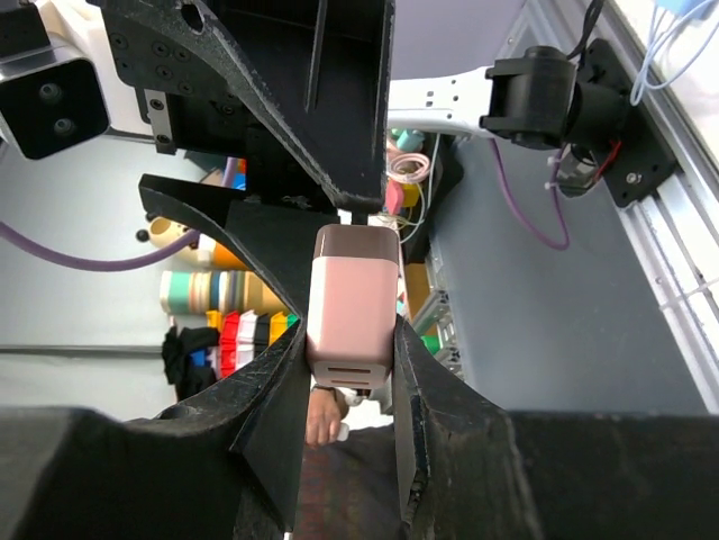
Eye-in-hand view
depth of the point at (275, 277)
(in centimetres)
19.8
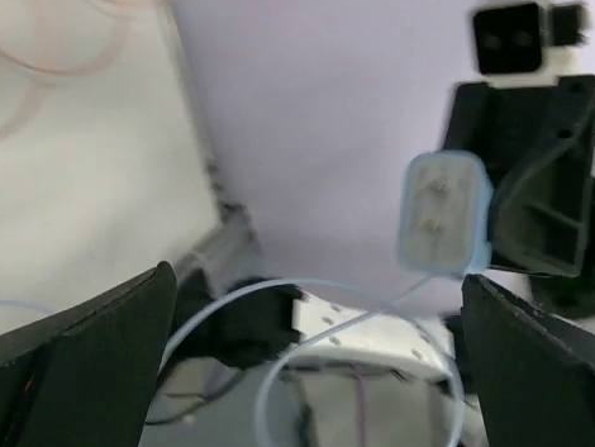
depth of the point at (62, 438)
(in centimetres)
9.3
